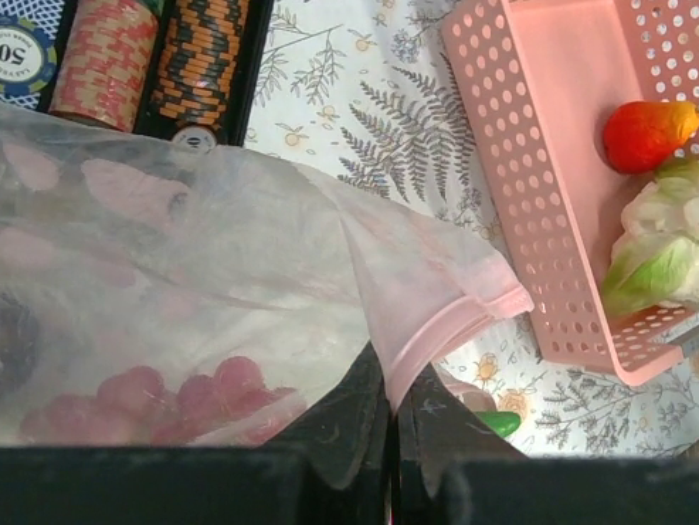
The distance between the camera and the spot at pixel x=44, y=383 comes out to 32 cm.
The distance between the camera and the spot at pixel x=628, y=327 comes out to 47 cm.
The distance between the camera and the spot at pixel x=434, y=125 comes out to 44 cm.
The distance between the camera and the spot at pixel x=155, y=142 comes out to 34 cm.
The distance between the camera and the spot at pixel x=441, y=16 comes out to 45 cm.
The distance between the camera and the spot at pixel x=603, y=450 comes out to 47 cm.
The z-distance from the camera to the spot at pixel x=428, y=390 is 11 cm.
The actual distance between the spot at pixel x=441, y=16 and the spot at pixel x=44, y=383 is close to 36 cm.
